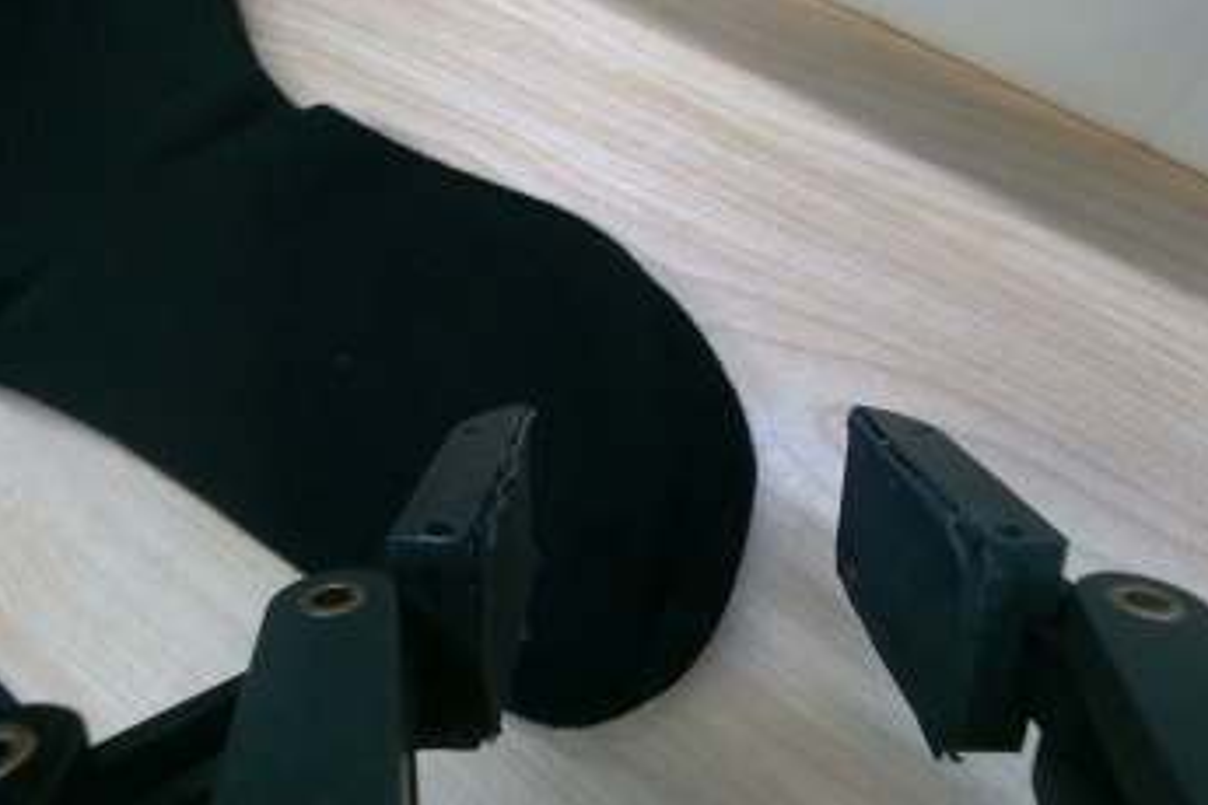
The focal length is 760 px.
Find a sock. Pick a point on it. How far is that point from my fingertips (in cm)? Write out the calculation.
Where the fingertips would meet: at (682, 460), depth ≈ 11.2 cm
Sock: at (218, 271), depth ≈ 16.6 cm
Forward = object depth − fingertip depth = 16.6 − 11.2 = 5.4 cm
Right of the fingertips ≈ -9.7 cm
Down from the fingertips ≈ -3.8 cm
Total distance = √(forward² + right² + down²) = √(5.4² + (-9.7)² + (-3.8)²) = 11.7 cm
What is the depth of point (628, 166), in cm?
16.3
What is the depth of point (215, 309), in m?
0.163
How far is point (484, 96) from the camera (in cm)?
17.3
